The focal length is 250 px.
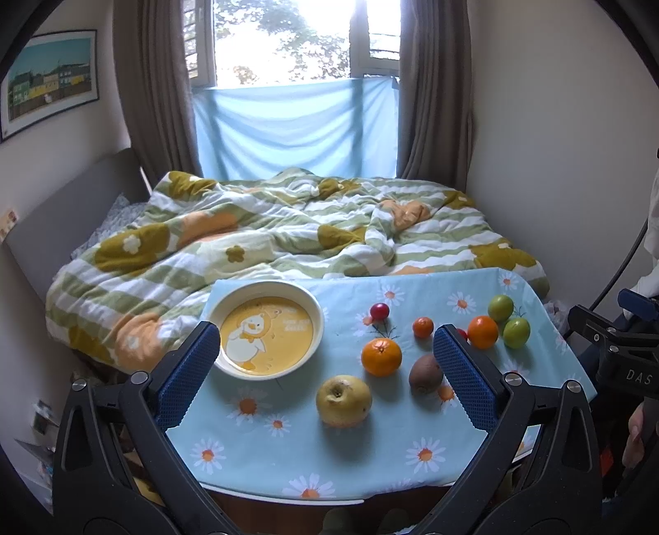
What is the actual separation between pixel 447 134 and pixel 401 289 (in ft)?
4.242

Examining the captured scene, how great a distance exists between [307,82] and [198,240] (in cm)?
111.7

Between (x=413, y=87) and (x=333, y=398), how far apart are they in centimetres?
147.5

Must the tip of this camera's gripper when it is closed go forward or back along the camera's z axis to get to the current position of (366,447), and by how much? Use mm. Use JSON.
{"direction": "forward", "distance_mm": 120}

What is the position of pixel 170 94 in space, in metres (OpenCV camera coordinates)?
(-0.903, -0.901, 1.038)

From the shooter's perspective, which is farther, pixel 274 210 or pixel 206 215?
pixel 274 210

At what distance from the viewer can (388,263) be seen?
0.828 metres

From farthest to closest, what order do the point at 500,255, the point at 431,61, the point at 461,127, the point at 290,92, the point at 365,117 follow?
the point at 365,117, the point at 290,92, the point at 461,127, the point at 431,61, the point at 500,255

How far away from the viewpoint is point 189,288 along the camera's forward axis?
0.740 metres

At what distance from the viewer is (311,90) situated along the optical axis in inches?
51.62

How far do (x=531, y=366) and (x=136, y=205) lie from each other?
67.35 inches

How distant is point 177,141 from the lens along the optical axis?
48.61 inches

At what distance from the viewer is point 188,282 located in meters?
0.745

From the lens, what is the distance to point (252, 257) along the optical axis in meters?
0.842

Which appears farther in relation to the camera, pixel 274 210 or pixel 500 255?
pixel 274 210

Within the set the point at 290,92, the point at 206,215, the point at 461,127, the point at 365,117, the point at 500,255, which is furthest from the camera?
the point at 365,117

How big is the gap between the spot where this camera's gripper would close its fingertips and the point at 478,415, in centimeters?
8.9

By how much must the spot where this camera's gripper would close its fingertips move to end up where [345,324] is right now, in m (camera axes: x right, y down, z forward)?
(0.030, 0.088, 0.291)

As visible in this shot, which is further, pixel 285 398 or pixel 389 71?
pixel 389 71

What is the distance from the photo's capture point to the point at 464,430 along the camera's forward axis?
246 mm

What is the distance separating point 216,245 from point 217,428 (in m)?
0.675

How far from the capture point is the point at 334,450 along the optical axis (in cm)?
25.0

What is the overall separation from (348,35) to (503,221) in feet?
4.547

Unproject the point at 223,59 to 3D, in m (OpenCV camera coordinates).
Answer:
(-0.660, -1.216, 1.153)

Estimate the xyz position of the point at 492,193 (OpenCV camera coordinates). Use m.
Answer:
(0.873, -0.311, 1.118)

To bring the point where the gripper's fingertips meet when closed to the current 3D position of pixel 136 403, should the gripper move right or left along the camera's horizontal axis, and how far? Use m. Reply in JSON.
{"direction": "left", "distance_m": 0.058}

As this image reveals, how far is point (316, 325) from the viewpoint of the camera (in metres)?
0.393
